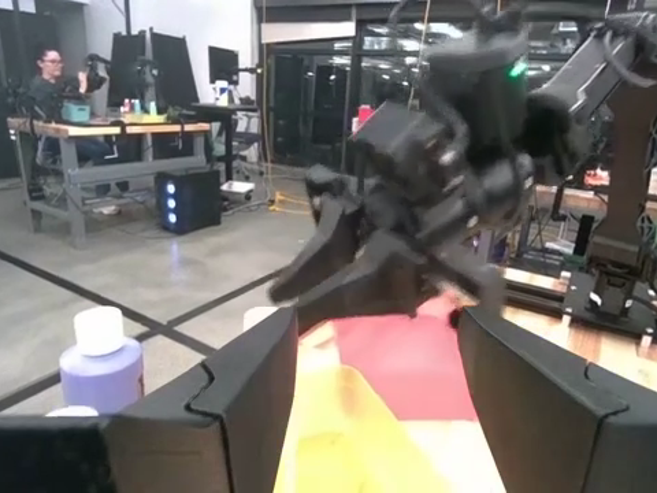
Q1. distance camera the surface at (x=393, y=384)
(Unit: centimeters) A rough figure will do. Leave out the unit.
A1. 43

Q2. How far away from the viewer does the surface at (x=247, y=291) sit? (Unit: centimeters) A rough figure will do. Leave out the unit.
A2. 275

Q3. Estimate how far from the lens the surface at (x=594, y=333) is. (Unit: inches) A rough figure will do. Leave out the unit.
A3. 25

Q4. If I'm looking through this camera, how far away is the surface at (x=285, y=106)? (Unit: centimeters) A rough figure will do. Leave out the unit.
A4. 542

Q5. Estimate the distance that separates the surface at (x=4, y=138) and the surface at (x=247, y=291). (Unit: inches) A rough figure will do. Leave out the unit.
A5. 126

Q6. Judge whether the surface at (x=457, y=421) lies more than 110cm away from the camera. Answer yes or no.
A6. no

